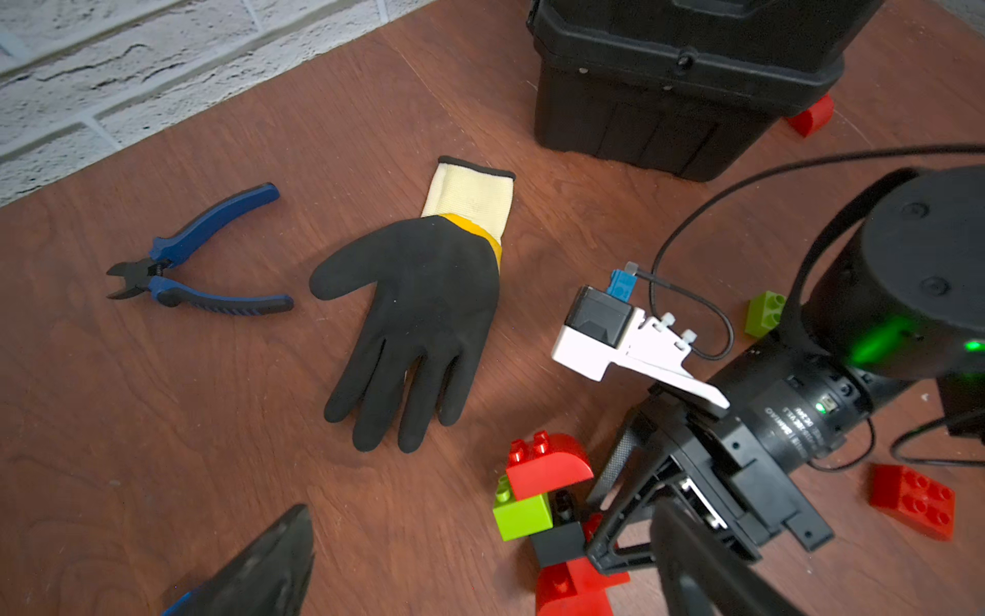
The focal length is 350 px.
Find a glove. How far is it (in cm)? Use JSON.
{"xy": [429, 260], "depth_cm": 29.2}
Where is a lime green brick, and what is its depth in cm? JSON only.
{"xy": [521, 516], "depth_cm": 19.9}
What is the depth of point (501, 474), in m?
0.26
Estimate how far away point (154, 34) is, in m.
0.32
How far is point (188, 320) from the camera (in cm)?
28.9
